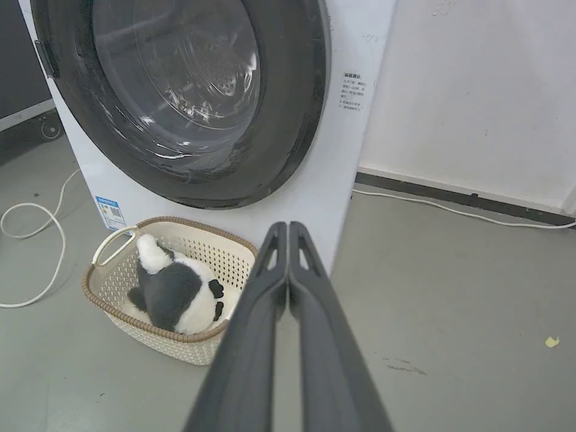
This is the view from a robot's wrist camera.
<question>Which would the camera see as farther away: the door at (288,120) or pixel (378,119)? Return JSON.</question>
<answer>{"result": "pixel (378,119)"}</answer>
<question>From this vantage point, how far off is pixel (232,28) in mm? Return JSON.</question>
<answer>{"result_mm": 407}</answer>
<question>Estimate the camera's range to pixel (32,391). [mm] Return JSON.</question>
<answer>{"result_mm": 496}</answer>
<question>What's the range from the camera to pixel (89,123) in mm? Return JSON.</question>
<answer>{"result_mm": 517}</answer>
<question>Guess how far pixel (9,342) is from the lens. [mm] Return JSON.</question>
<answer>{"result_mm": 557}</answer>
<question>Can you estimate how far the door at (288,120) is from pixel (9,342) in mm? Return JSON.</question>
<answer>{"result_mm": 689}</answer>
